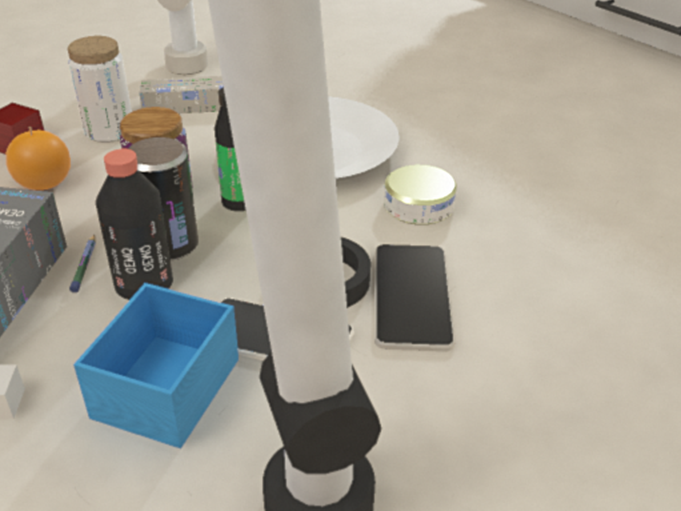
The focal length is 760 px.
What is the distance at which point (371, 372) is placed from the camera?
2.311 ft

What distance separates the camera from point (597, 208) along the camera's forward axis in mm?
924

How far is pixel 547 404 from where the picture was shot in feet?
2.222

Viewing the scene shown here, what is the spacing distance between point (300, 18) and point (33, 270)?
55.7 cm

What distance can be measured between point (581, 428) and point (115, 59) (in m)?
0.722

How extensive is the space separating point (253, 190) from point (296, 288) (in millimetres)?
66

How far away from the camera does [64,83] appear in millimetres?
1185

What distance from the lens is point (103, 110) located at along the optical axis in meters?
1.002

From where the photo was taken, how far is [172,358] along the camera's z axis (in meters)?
0.711

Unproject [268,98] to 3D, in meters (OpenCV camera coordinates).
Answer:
(-0.033, -0.072, 0.346)

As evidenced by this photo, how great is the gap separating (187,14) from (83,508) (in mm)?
815

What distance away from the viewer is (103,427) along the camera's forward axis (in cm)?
64.8

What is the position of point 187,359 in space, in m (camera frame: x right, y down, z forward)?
(-0.144, 0.098, 0.710)

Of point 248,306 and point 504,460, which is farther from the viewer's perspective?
point 248,306

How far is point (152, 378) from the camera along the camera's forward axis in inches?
27.18
